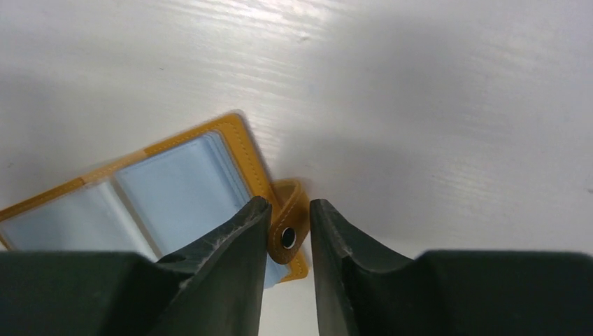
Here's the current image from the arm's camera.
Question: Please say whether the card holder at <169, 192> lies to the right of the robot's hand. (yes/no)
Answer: No

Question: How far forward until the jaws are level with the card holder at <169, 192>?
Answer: Estimated 0.7 in.

